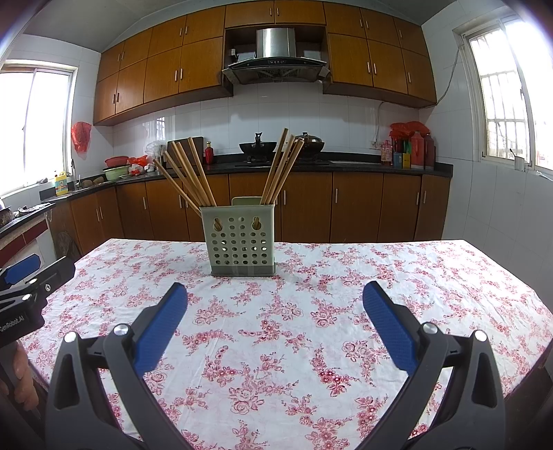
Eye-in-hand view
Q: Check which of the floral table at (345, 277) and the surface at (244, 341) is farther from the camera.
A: The floral table at (345, 277).
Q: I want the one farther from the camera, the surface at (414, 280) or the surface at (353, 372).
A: The surface at (414, 280).
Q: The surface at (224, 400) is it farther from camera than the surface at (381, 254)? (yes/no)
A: No.
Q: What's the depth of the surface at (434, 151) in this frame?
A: About 156.6 cm.
